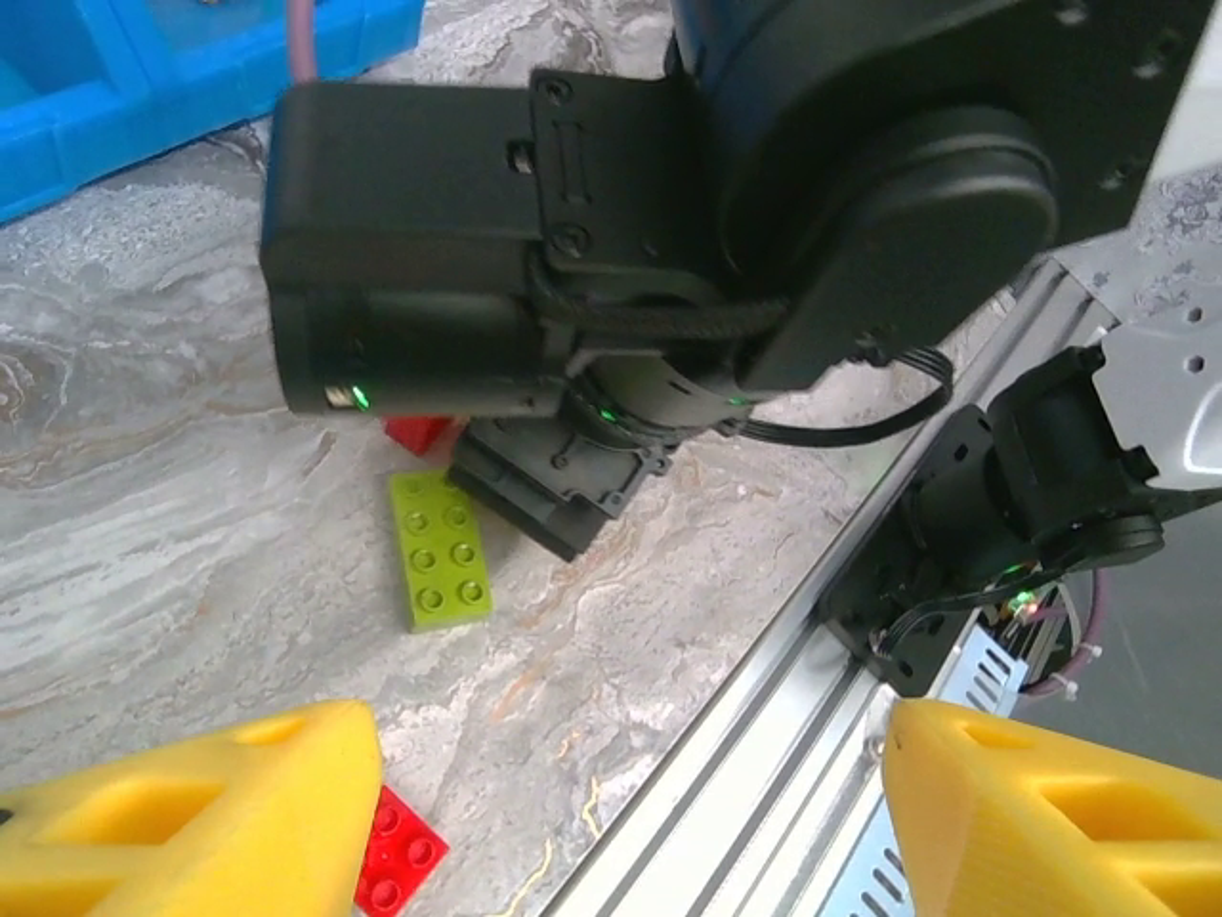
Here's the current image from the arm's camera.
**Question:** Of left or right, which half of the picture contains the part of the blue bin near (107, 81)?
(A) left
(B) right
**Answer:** A

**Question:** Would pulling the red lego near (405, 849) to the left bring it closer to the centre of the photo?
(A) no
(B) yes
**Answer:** A

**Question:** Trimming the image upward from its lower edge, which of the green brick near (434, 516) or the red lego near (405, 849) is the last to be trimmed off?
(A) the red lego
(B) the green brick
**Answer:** B

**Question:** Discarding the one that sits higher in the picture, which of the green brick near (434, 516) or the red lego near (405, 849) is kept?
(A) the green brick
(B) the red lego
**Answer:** B

